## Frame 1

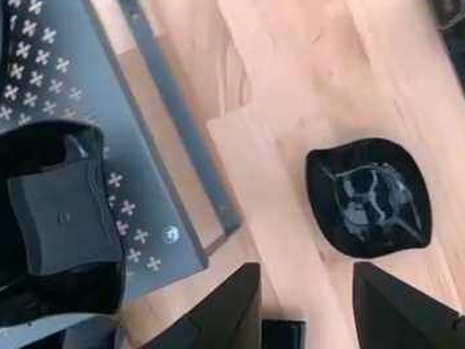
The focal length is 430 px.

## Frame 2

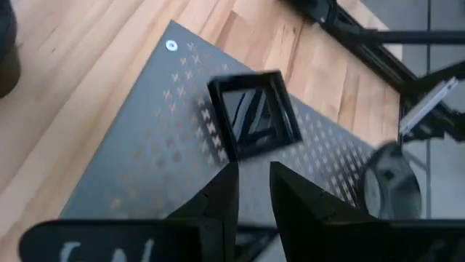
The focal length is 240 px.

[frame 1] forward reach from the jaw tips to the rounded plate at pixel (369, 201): 21.5cm
